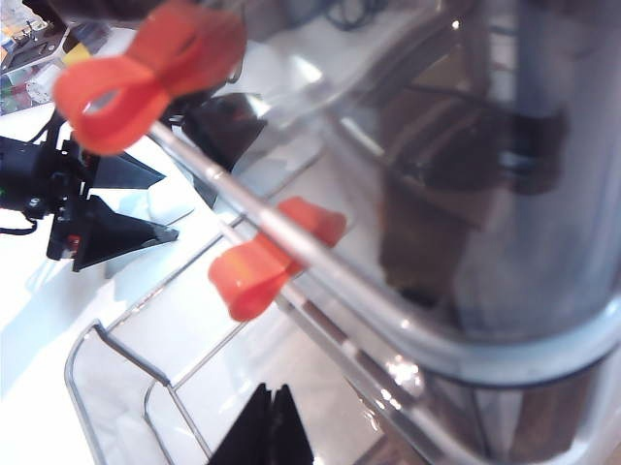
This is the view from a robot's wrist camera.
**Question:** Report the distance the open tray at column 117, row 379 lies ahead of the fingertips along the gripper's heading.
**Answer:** The open tray at column 117, row 379: 0.05 metres.

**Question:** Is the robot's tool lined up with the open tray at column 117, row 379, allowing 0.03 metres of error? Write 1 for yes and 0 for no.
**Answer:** 0

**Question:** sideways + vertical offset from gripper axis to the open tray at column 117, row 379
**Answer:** Shift 0.07 metres left and 0.05 metres down.

